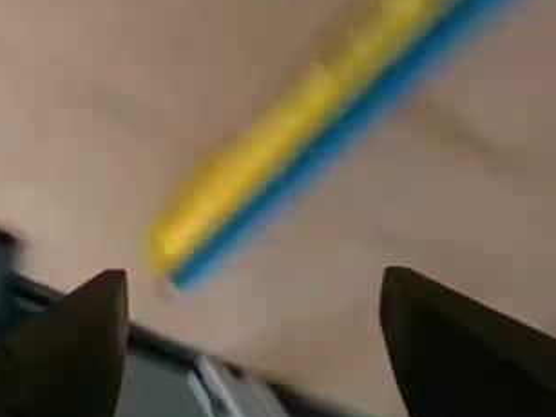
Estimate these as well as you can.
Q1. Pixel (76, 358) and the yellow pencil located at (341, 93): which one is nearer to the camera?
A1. pixel (76, 358)

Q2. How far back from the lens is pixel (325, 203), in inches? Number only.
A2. 7.2

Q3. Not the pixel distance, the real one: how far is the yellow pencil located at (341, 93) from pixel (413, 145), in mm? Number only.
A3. 26

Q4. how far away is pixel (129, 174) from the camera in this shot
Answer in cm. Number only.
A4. 18.2

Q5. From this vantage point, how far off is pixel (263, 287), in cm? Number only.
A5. 21.0

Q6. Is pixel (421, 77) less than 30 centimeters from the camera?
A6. yep

